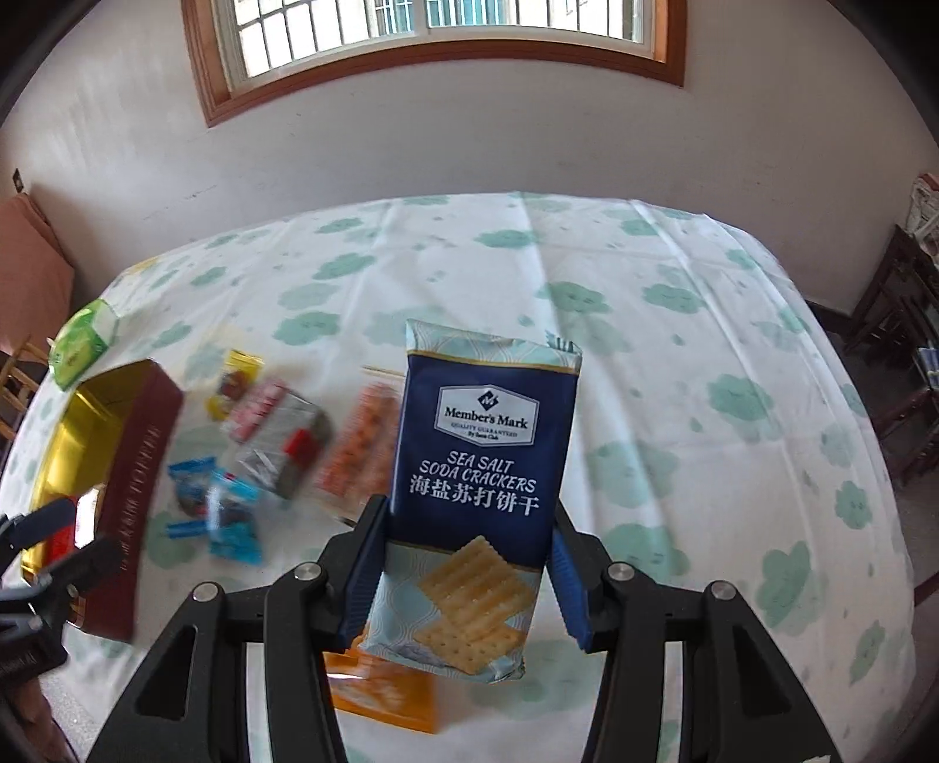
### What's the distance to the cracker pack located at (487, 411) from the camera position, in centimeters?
Approx. 10.6 cm

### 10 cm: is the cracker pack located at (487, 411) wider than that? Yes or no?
No

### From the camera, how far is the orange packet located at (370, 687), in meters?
Approx. 0.117 m

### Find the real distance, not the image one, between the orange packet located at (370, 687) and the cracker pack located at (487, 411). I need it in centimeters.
Approx. 12.9 cm

